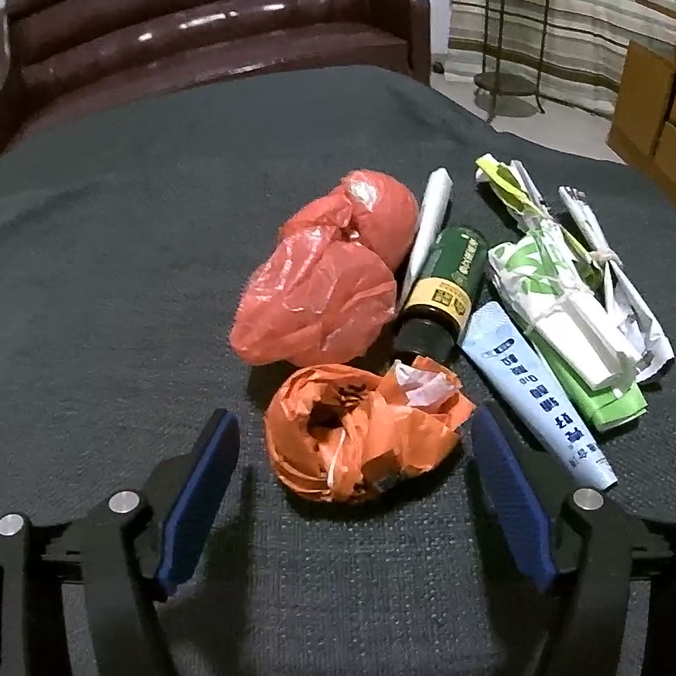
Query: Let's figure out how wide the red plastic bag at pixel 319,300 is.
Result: 0.048 metres
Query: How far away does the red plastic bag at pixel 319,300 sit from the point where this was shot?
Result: 0.134 metres
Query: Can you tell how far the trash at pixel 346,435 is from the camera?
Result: 0.111 metres
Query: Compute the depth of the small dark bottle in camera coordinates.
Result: 0.147 metres
